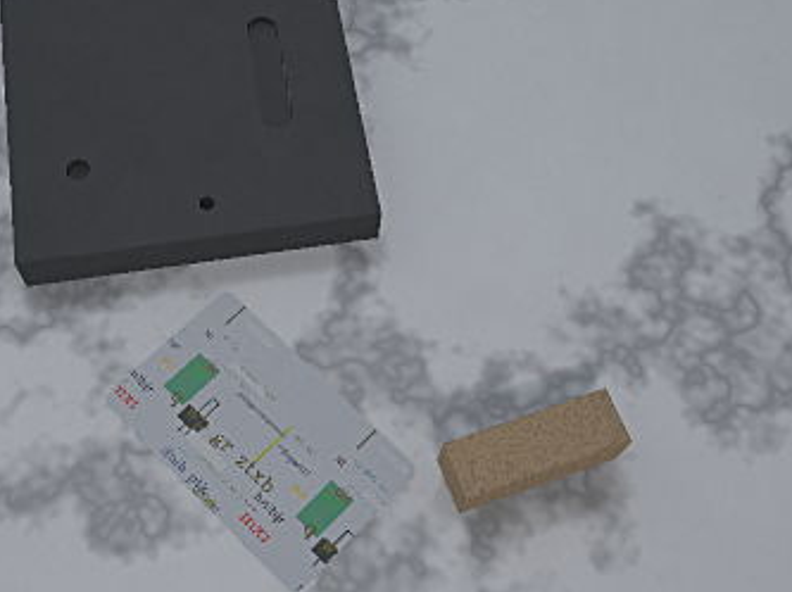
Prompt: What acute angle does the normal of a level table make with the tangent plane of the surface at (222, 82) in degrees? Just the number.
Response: 90

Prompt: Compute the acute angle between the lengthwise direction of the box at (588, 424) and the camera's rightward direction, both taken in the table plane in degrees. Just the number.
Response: 21

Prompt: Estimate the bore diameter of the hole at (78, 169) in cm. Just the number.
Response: 0.8

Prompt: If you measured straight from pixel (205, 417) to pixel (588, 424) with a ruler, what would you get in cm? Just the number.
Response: 11.6

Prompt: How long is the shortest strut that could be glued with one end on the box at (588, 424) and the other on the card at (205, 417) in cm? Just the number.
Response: 0.7

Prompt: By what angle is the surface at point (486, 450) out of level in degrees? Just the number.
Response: 0

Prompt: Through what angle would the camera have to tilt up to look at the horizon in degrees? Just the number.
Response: 65

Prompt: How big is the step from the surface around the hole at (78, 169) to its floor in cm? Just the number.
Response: 0.4

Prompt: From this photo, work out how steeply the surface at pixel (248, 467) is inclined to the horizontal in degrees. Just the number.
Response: 0

